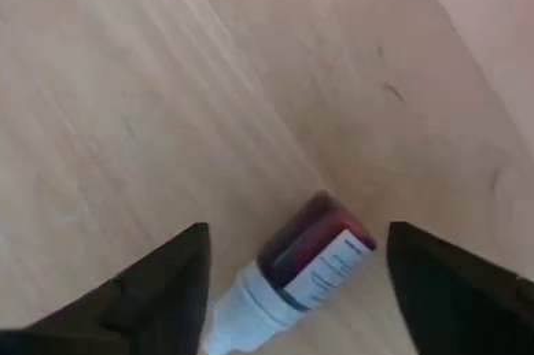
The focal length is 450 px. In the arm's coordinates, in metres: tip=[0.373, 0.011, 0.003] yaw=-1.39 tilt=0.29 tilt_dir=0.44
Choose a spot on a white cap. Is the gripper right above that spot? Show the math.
White cap: at (250, 313)
Where the gripper would land: (298, 240)
Offset right in the image ≈ -0.011 m
Offset up in the image ≈ -0.015 m
Image right, in the arm's axes = (cos(yaw), sin(yaw)) = (cos(-1.39), sin(-1.39)) = (0.180, -0.984)
Image up, in the arm's axes = (-sin(yaw), cos(yaw)) = (0.984, 0.180)
Move = offset right × image right + offset up × image up = -0.011 × (0.180, -0.984) + (-0.015) × (0.984, 0.180) = (-0.017, 0.008) m
New position = tip + move = (0.373, 0.011) + (-0.017, 0.008) = (0.356, 0.019) m
Length of the move = √((-0.017)² + 0.008²) = 0.019 m
Lined up (within 0.02 m)? 0.019 < 0.02, so yes
